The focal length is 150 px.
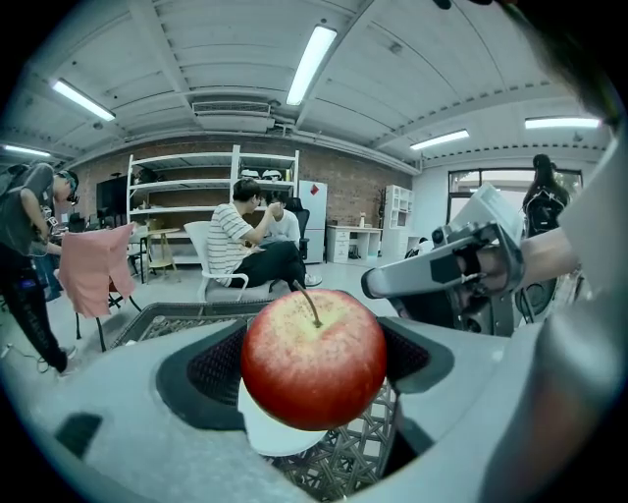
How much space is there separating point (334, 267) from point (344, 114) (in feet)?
9.936

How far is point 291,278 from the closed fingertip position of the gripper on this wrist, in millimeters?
1073

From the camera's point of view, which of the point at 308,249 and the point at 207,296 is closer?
the point at 207,296

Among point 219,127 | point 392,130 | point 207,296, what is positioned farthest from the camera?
point 392,130

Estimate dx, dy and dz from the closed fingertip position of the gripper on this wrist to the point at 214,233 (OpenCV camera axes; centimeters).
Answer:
(-67.5, -15.3, 77.1)

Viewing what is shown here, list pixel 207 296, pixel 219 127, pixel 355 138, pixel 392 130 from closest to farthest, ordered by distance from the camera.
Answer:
pixel 207 296
pixel 219 127
pixel 392 130
pixel 355 138

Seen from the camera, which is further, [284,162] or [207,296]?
[284,162]

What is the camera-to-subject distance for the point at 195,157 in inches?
71.11

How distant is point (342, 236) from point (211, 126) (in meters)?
3.440

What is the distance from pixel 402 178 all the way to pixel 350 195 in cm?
215.6

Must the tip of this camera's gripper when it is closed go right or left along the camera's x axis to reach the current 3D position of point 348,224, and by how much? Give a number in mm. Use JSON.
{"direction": "right", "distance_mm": 883}

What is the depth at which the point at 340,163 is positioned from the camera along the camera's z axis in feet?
10.702

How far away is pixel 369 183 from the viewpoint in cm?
364.6

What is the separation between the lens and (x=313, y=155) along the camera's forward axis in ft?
9.886

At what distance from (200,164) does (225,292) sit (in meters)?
2.730

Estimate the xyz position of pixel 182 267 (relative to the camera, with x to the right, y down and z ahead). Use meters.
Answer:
(-2.374, 0.353, 2.133)

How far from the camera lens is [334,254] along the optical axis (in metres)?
3.123

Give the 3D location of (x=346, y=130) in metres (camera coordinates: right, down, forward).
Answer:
(0.740, -2.659, 2.774)

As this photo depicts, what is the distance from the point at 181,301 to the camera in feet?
4.206

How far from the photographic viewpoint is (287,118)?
7.385 feet

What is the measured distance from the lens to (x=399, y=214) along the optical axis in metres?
4.083

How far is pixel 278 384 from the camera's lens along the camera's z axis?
85mm

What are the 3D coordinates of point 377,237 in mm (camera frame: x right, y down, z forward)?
(1595, -275, 3554)

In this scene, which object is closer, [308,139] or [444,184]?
[308,139]

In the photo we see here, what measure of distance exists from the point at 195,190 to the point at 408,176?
5848mm

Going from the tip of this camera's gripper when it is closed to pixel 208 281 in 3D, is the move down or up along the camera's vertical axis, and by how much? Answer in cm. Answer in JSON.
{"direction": "down", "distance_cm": 19.5}

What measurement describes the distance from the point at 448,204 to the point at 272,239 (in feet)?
16.188
